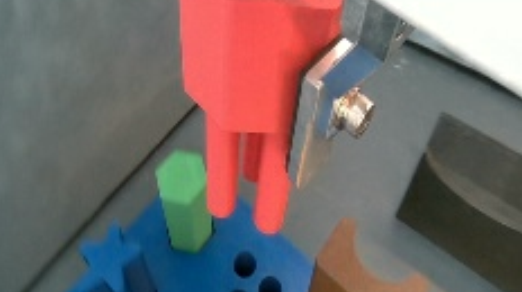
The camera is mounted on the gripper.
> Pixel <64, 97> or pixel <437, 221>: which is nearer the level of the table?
Pixel <437, 221> is lower.
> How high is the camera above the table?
The camera is at 30.4cm.
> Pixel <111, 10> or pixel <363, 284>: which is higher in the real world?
Pixel <363, 284> is higher.
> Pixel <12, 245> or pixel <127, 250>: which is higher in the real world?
It's pixel <127, 250>.
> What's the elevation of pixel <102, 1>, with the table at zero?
It's 10.6cm up.
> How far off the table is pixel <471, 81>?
Its height is 0.0cm.
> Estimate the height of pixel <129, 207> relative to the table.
It's 0.0cm up.
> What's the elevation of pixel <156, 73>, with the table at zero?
Its height is 4.6cm.
